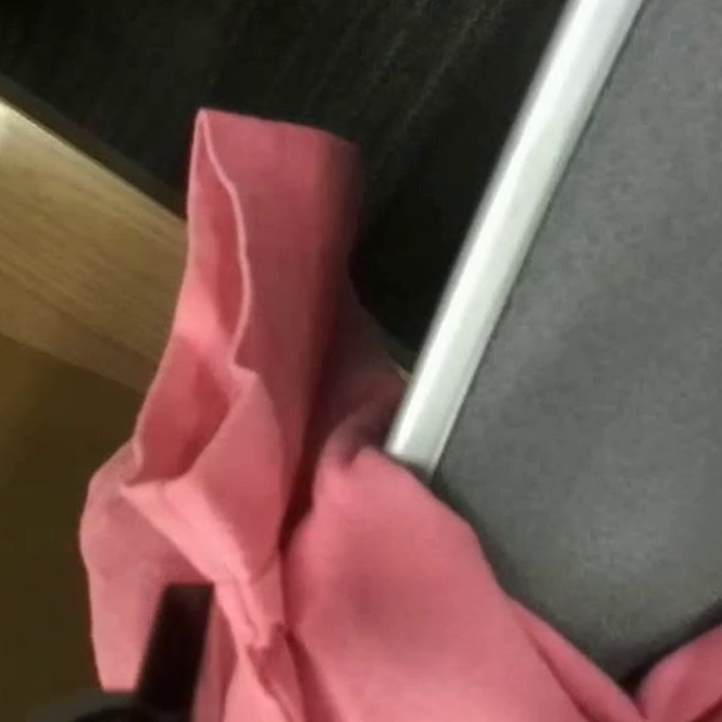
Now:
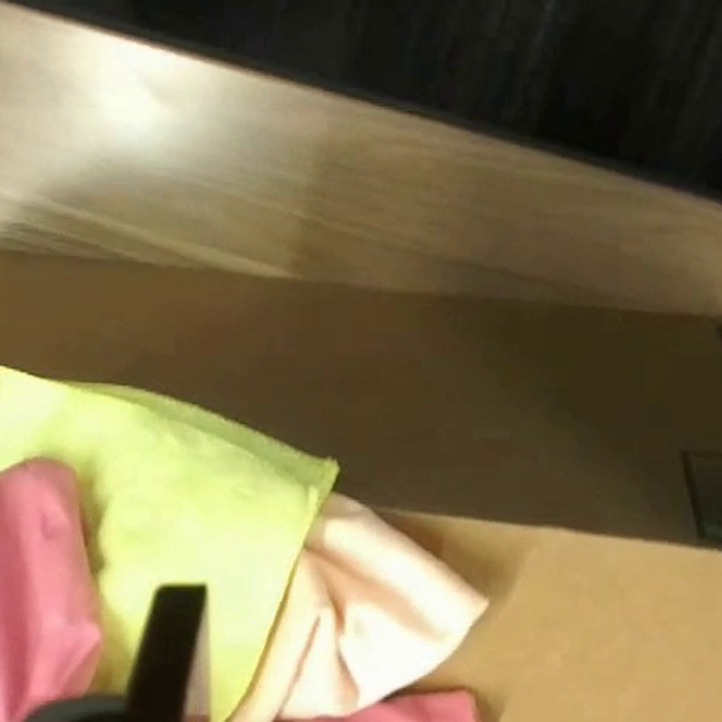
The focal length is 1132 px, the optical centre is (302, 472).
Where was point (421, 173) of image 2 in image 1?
[91, 229]
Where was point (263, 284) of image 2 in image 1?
out of view
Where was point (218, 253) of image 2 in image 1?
out of view
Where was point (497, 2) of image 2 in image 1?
[381, 60]
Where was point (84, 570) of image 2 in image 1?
out of view
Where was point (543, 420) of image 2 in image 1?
[64, 582]
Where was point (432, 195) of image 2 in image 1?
[98, 258]
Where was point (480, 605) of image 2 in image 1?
out of view
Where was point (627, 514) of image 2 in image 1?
out of view
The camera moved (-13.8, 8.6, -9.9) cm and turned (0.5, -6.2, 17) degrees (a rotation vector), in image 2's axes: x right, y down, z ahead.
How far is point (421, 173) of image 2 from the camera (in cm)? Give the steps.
Same point in image 1: (91, 229)
Lens distortion: small
Without the rotation = (91, 229) rotated by (-0.5, 6.2, -17) degrees = (155, 296)
Disparity in x = 155 - 421 = -266 px
Pixels from centre = 155 - 302 = -147 px
Depth = (focal length * move right - pixels from centre * move ahead) / disparity = (1132 * (-13.8) - (-147) * (-9.9)) / (-266) = (-15621.6 - 1455.3) / (-266) = -17076.9 / (-266) = 64.2 cm
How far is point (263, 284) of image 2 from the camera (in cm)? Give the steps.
Same point in image 1: out of view, so can't triangulate
Depth by eye ~ 67.7 cm
